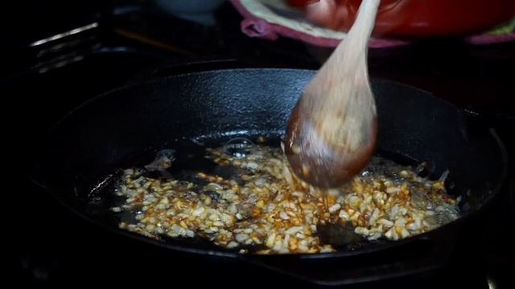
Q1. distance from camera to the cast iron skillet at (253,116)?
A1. About 0.69 meters.

